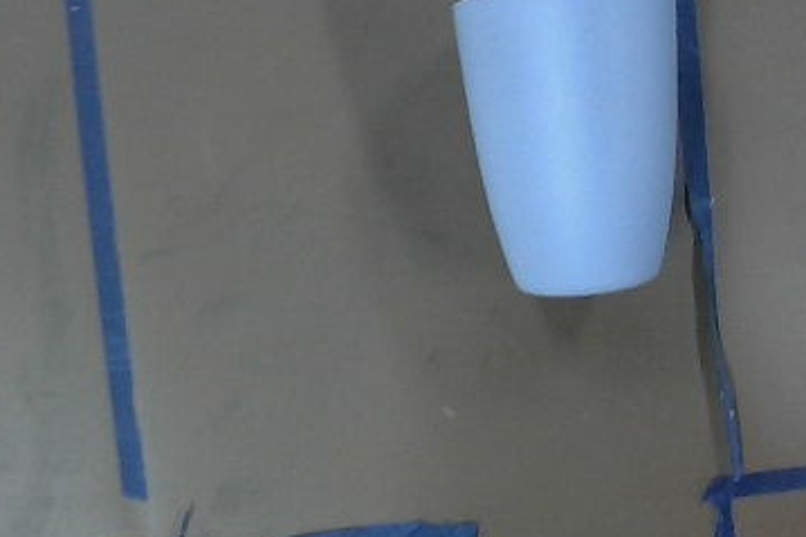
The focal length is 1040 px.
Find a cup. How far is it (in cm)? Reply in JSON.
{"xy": [571, 55], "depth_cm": 34.3}
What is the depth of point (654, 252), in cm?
37.1
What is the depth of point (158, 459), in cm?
41.8
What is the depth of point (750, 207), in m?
0.42
